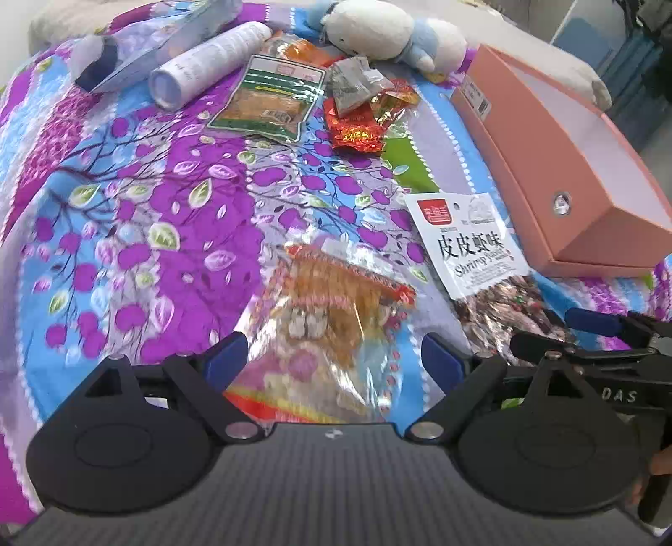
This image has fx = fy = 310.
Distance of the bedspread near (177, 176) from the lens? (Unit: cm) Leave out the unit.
23.1
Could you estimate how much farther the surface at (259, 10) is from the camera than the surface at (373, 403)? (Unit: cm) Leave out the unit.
19.2
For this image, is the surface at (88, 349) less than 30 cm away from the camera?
Yes.
